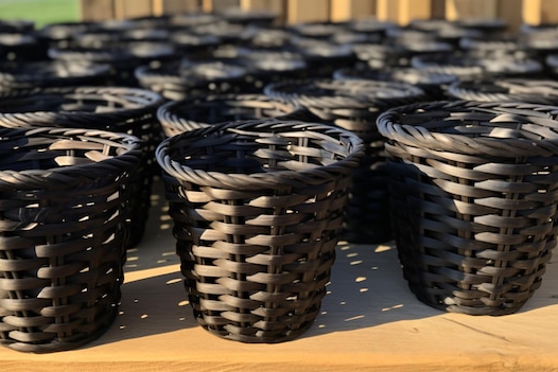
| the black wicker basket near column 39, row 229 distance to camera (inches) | 36 |
